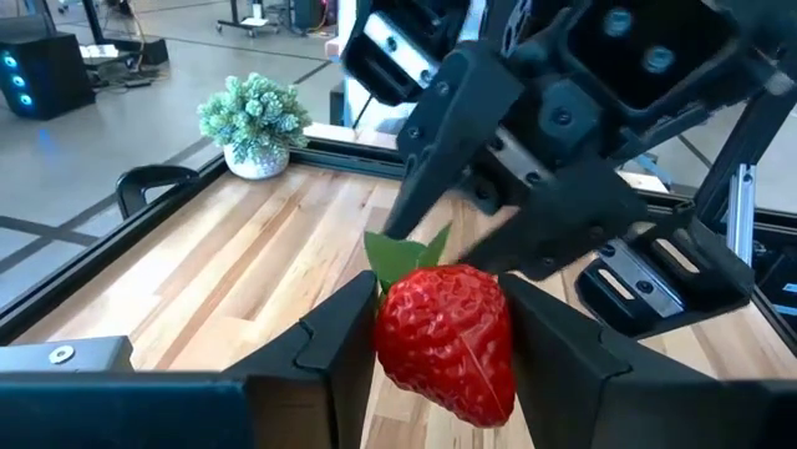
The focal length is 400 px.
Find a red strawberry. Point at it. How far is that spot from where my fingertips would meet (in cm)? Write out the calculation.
Where the fingertips would meet: at (438, 298), depth: about 11.0 cm
Red strawberry: at (447, 336), depth: about 8.1 cm
Ahead = object depth - fingertip depth = 8.1 - 11.0 = -2.9 cm
Right of the fingertips: about -0.1 cm
Down from the fingertips: about 0.3 cm
Total distance = sqrt(ahead^2 + right^2 + down^2) = sqrt((-2.9)^2 + (-0.1)^2 + 0.3^2) = 2.9 cm
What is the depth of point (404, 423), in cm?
31.8
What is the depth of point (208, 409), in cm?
3.5
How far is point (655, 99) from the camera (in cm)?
13.6
